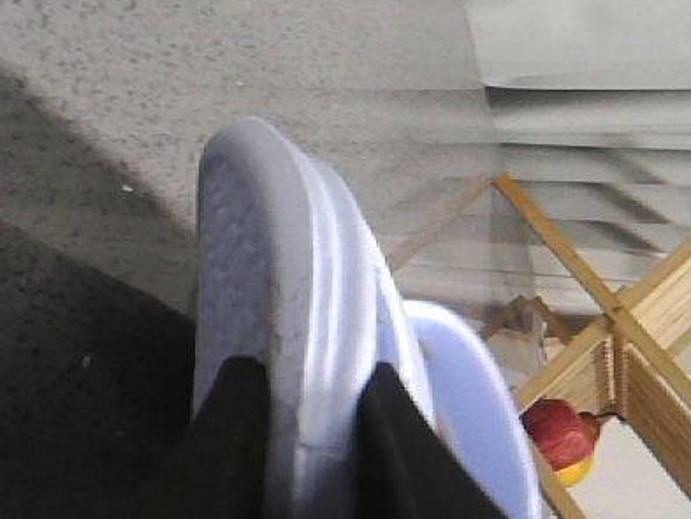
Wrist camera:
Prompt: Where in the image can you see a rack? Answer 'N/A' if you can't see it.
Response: <644, 354>

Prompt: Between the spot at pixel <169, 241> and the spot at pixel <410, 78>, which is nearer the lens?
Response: The spot at pixel <169, 241> is in front.

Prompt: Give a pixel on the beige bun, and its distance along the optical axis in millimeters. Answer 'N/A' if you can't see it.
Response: N/A

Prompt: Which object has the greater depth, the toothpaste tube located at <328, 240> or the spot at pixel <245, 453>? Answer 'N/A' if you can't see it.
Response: N/A

